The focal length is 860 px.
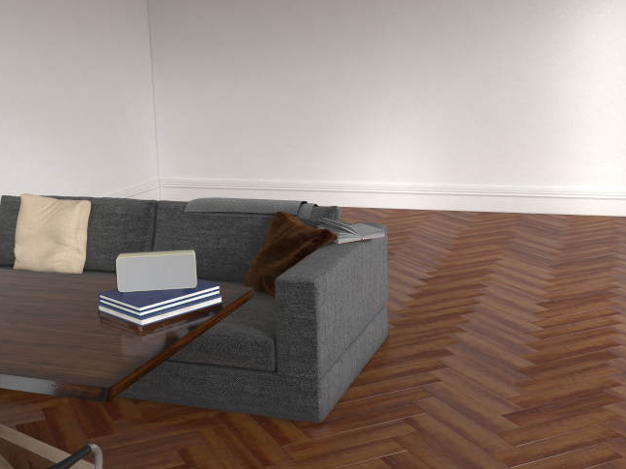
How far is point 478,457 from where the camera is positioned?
11.4 ft

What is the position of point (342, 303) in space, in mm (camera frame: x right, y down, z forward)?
(139, 321, 4051)

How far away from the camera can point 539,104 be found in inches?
315

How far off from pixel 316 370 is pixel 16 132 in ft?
14.6

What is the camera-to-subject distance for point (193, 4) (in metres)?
8.88

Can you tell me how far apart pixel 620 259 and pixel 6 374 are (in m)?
5.12

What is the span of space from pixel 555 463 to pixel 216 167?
6.31 metres

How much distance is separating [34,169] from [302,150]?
109 inches

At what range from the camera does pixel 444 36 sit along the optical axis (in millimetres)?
8132

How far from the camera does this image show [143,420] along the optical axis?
386 centimetres

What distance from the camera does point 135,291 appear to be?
2.97 meters

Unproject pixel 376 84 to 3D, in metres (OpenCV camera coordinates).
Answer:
(0.63, -1.48, 8.43)

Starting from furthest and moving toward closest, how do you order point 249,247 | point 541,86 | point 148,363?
point 541,86 > point 249,247 > point 148,363

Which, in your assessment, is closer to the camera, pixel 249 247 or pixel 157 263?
pixel 157 263

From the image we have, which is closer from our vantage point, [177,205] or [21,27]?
[177,205]

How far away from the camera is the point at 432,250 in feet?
22.5

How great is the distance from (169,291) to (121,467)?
0.91m

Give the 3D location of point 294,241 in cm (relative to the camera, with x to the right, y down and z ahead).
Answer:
(-9, 3, 435)

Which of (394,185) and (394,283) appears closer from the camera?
(394,283)

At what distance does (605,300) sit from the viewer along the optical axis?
5474 mm

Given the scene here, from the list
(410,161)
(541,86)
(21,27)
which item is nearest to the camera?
(21,27)

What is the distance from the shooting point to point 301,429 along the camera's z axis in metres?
3.74

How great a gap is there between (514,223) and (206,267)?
3.85 m
